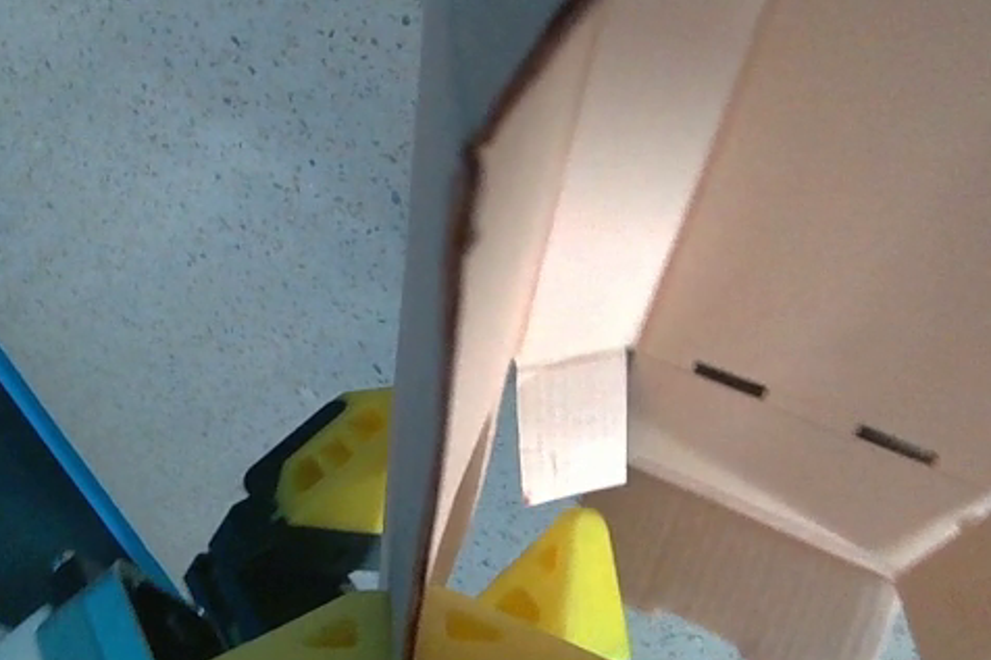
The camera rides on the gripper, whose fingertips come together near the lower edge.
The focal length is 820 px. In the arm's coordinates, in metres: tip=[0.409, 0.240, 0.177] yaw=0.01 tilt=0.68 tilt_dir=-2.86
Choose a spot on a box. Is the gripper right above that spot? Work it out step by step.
Box: at (760, 138)
Going straight down, the gripper lands at: (807, 166)
Offset right in the image ≈ -0.012 m
Offset up in the image ≈ 0.005 m
Image right, in the arm's axes = (cos(yaw), sin(yaw)) = (cos(0.01), sin(0.01)) = (1.000, 0.010)
Image up, in the arm's axes = (-sin(yaw), cos(yaw)) = (-0.010, 1.000)
Move = offset right × image right + offset up × image up = -0.012 × (1.000, 0.010) + 0.005 × (-0.010, 1.000) = (-0.012, 0.005) m
Target = tip + move = (0.409, 0.240) + (-0.012, 0.005) = (0.397, 0.245) m
Distance to move = √((-0.012)² + 0.005²) = 0.013 m
Lined up (within 0.02 m)? 0.013 < 0.02, so yes
